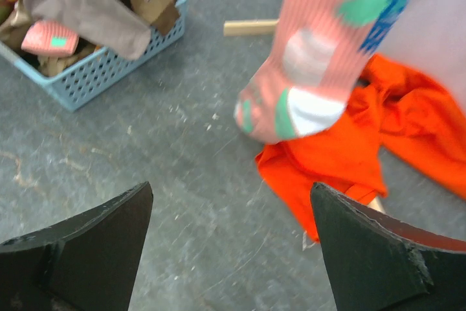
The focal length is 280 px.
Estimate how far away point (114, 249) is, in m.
0.10
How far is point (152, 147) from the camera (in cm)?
44.2
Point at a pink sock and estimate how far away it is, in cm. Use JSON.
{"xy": [293, 97], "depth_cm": 26.6}
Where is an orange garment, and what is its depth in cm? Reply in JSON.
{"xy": [404, 116], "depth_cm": 49.5}
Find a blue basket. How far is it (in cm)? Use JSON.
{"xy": [76, 85], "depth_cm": 41.9}
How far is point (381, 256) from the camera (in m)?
0.08
